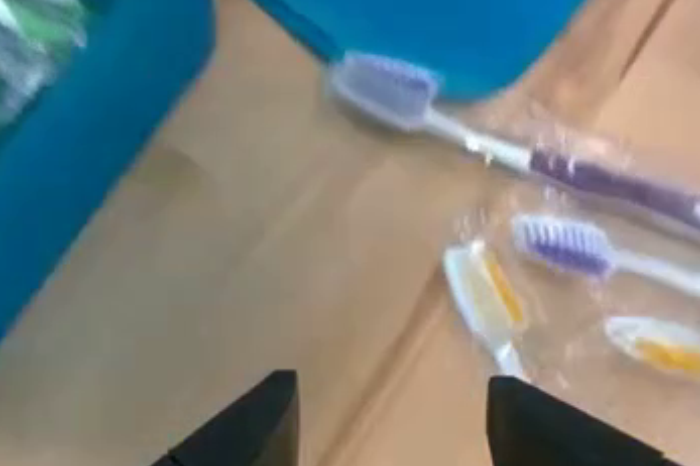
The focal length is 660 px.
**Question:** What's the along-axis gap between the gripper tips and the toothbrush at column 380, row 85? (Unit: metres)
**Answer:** 0.107

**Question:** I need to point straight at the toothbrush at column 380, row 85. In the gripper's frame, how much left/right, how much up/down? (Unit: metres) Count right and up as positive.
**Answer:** (0.003, 0.045)

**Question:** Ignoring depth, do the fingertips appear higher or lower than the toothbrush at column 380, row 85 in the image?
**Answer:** Lower.

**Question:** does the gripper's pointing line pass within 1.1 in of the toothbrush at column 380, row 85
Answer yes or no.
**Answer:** No.

